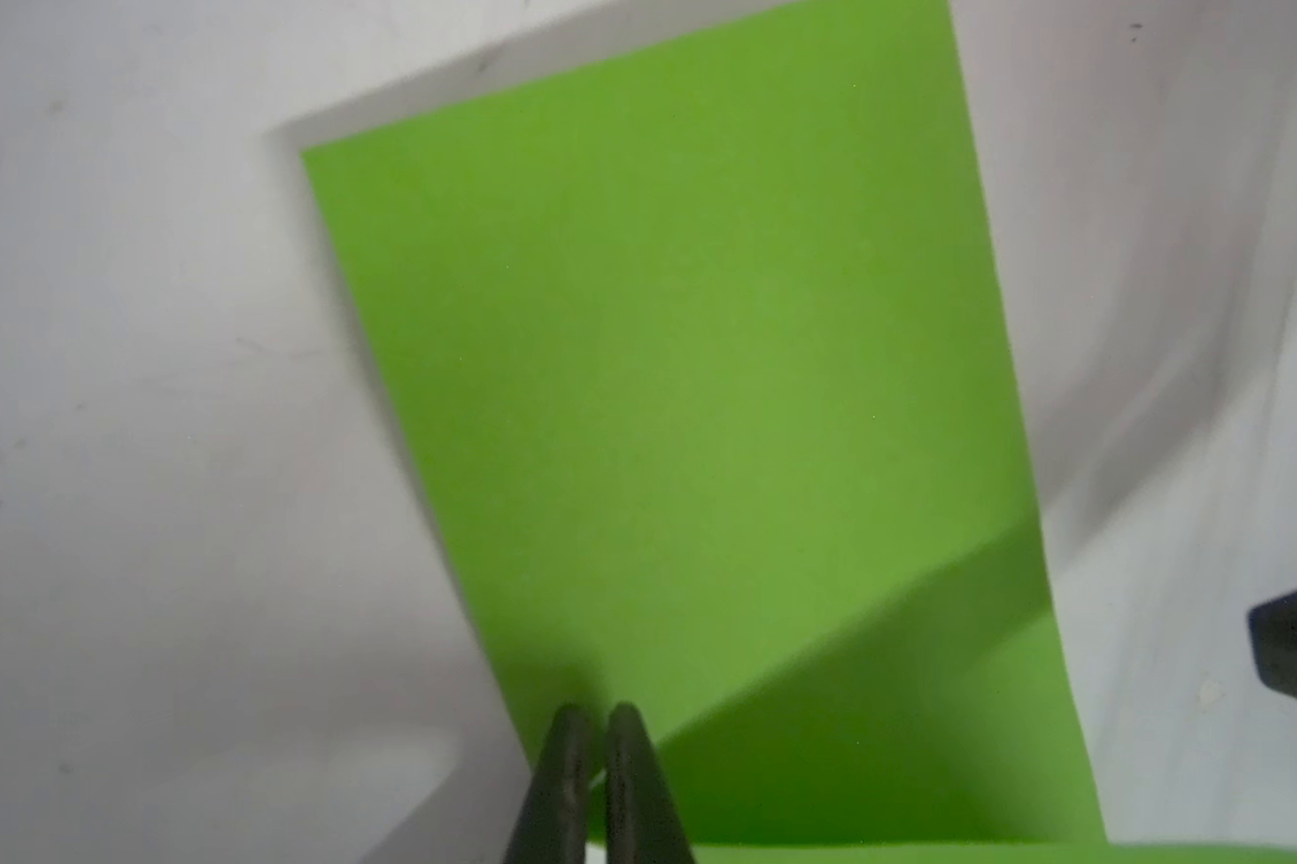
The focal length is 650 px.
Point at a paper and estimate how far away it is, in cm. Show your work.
Position in the image: (668, 261)
Opposite edges: (621, 58), (770, 845)
Apparent size = sqrt((770 - 621)^2 + (845 - 58)^2) = 801 px
True size ≈ 12.1 cm
Distance = focal length * true size / apparent size = 650 * 12.1 / 801 = 9.8 cm
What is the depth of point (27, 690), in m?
0.074
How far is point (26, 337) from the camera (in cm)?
7.3
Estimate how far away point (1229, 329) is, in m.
0.154
